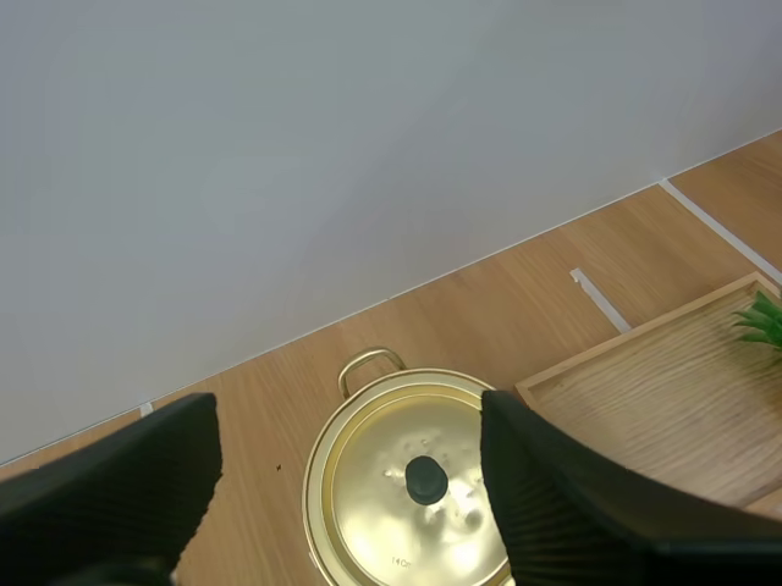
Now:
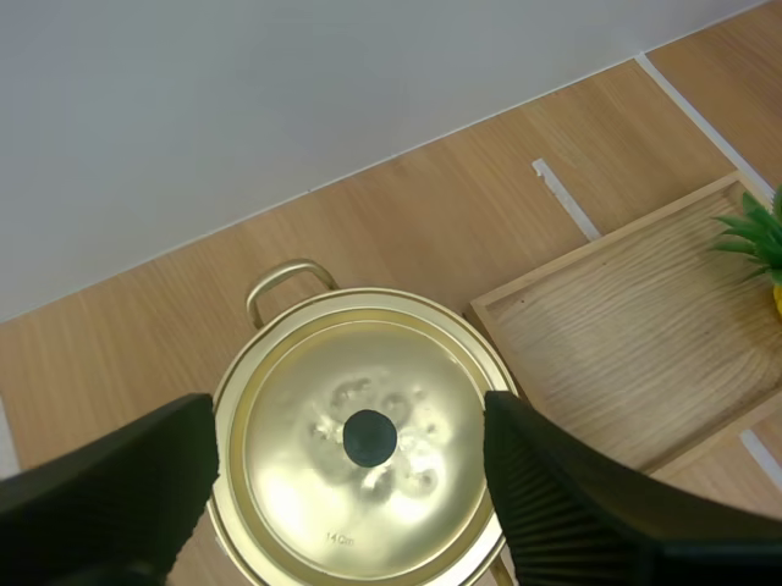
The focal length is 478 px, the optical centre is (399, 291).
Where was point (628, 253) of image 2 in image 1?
[657, 344]
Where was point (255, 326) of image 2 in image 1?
[344, 396]
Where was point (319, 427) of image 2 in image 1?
[388, 474]
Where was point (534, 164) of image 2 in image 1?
[572, 272]
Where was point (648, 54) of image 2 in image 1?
[670, 179]
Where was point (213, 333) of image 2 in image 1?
[311, 408]
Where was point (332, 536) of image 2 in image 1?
[397, 560]
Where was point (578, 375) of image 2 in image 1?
[614, 449]
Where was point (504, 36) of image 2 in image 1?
[533, 179]
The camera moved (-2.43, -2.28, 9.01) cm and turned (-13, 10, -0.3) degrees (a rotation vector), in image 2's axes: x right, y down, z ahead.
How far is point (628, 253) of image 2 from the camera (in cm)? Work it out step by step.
Same point in image 1: (657, 344)
Lens distortion: small
Without the rotation = (657, 344) rotated by (13, -10, 0.3) degrees = (558, 236)
Parallax in x = 558 - 628 = -70 px
Pixels from centre = 558 - 399 = 159 px
Depth = (focal length · move right - pixels from centre · move ahead) / parallax = (478 · (-2.43) - 159 · 9.01) / (-70) = (-1161.54 - 1432.59) / (-70) = -2594.13 / (-70) = 37.1 cm
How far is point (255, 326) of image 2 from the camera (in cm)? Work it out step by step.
Same point in image 1: (344, 396)
Lens distortion: small
Without the rotation = (344, 396) rotated by (13, -10, 0.3) degrees = (259, 287)
Parallax in y = 287 - 326 = -39 px
Pixels from centre = 287 - 291 = -4 px
Depth = (focal length · move down - pixels from centre · move ahead) / parallax = (478 · (-2.28) - (-4) · 9.01) / (-39) = (-1089.84 - (-36.04)) / (-39) = -1053.8 / (-39) = 27.0 cm
